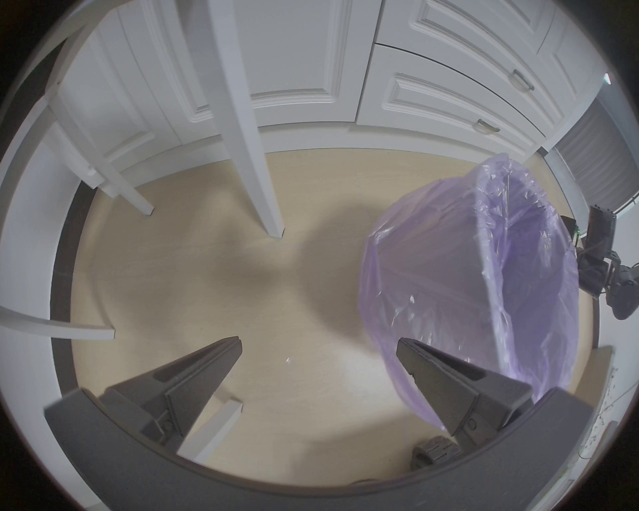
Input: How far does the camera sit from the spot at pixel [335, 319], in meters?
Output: 0.287 m
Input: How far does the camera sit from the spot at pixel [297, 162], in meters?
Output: 0.384 m
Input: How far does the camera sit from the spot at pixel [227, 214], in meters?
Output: 0.336 m
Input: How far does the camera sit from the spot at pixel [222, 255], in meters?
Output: 0.309 m
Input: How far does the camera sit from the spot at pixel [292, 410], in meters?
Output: 0.236 m
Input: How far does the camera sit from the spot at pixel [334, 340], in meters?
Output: 0.276 m
